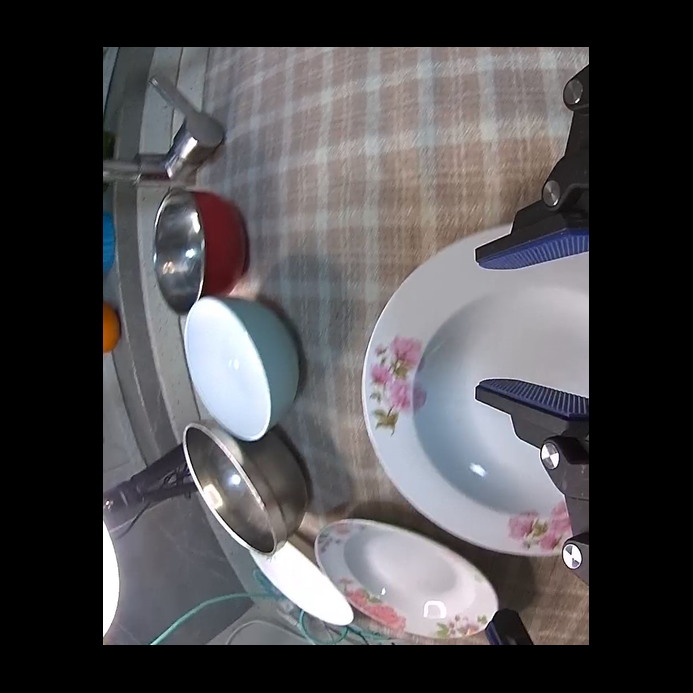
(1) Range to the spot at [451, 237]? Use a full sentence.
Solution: From the viewpoint of this photo, the spot at [451, 237] is 18.3 cm away.
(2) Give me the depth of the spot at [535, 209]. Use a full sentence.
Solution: In camera coordinates, the spot at [535, 209] has a depth of 7.6 cm.
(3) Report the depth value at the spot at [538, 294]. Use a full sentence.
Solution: Measured from the camera, the spot at [538, 294] is 14.7 cm away.
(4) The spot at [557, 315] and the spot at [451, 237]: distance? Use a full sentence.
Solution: Measured in 3D, the distance from the spot at [557, 315] to the spot at [451, 237] is 7.4 cm.
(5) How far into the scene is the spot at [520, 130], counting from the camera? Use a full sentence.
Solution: The spot at [520, 130] lies at roughly 14.2 cm from the camera.
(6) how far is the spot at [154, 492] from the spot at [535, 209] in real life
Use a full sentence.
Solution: Measured point to point, the spot at [535, 209] and the spot at [154, 492] are 47.0 cm apart.
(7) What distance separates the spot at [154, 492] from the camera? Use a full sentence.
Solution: The distance from the camera to the spot at [154, 492] comes out to 36.4 cm.
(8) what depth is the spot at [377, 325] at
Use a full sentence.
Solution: The camera sees the spot at [377, 325] at a depth of 19.4 cm.
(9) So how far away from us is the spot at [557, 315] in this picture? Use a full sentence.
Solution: From the viewpoint of this photo, the spot at [557, 315] is 14.7 cm away.
